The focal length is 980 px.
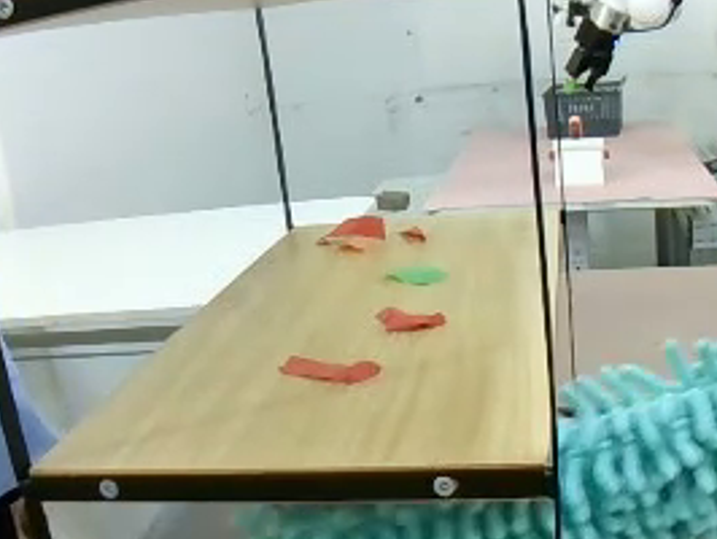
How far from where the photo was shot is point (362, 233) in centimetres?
68.3

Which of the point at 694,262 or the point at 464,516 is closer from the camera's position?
the point at 464,516

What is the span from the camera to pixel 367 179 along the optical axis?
11.895 ft

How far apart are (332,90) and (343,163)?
0.27 m

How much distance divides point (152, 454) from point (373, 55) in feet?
10.76

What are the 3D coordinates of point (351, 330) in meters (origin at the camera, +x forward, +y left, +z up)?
(0.476, 0.003, -0.029)

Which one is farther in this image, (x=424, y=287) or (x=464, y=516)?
(x=424, y=287)

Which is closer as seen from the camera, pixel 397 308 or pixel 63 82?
pixel 397 308

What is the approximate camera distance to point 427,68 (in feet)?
11.53

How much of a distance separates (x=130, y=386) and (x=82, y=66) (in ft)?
6.45

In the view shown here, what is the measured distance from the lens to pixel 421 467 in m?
0.33

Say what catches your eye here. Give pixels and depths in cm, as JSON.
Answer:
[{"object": "shelf", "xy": [268, 419], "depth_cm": 38.2}]

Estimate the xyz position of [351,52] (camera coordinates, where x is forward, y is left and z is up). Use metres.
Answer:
(3.532, 0.021, 0.799)

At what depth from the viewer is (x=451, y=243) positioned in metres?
0.62

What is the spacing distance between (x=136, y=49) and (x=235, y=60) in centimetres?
78.0

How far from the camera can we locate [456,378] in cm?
39.8

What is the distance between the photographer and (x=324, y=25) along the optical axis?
138.34 inches

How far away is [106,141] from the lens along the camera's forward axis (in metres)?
2.33
